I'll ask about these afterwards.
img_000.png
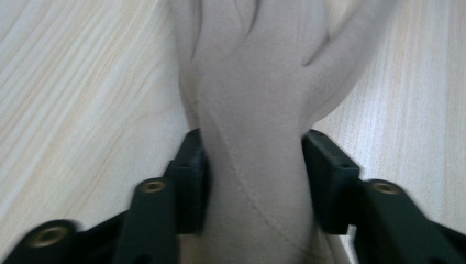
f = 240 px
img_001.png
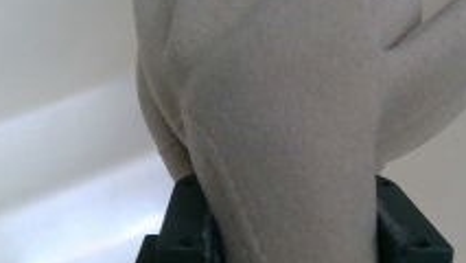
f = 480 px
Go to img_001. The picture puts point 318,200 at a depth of 3.2 in.
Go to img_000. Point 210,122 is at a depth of 3.6 in.
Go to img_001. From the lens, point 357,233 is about 3.2 in away.
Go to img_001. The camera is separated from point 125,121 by 10.3 in.
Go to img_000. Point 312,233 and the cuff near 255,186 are 0.9 in apart.
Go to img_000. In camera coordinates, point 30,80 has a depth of 5.2 in.
